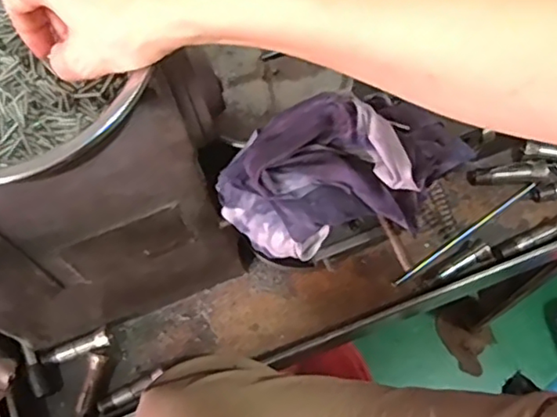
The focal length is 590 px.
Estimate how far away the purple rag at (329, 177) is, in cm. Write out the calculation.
Edge pixels: (231, 160), (472, 160)
Real size: about 17.0 cm
Size in the image = 472 - 231 = 241 px
Depth = focal length * real size / size in the image = 590 * 17.0 / 241 = 41.6 cm
